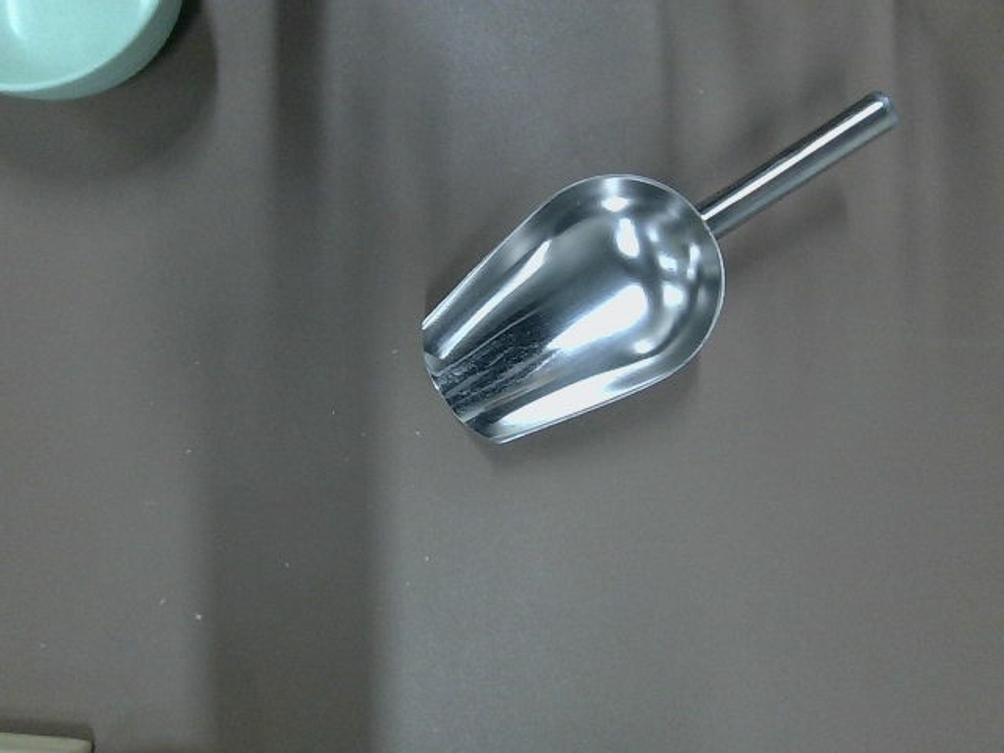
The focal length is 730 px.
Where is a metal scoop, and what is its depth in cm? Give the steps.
Location: (581, 306)
Opposite edges: (607, 175), (718, 313)
Size in pixels = sqrt((718 - 607)^2 + (313 - 175)^2) = 177 px
True size ≈ 8.1 cm
Depth = focal length * true size / size in pixels = 730 * 8.1 / 177 = 33.4 cm
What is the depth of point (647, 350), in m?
0.34
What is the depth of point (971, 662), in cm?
36.9
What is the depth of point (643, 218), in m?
0.33
